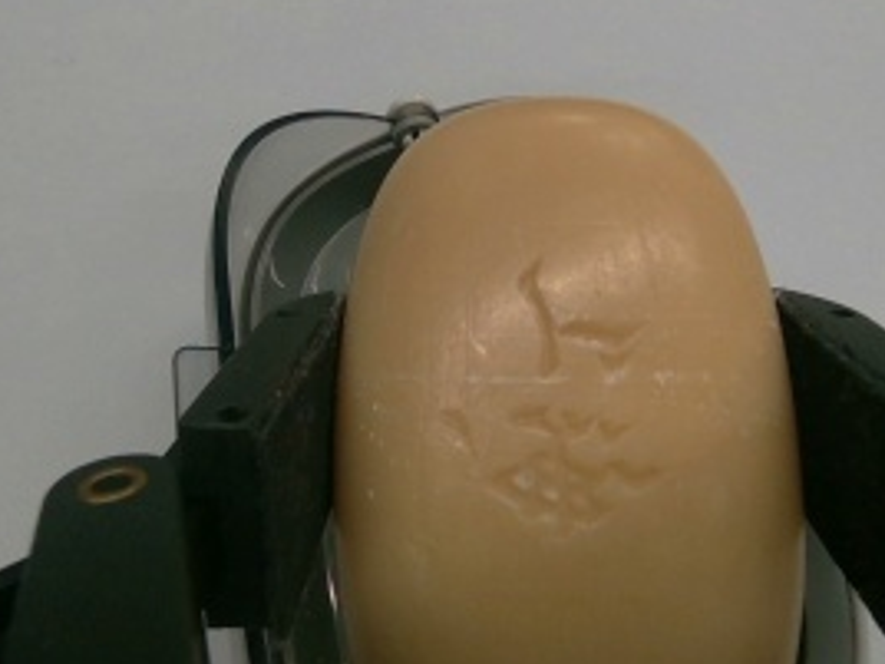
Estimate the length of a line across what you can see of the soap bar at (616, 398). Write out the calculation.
Physical size ~ 5.2 cm
Edge pixels: (338, 398), (787, 398)
Apparent size = 787 - 338 = 449 px
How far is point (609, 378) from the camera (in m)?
0.08
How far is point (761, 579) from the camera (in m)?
0.08
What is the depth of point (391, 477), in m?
0.08
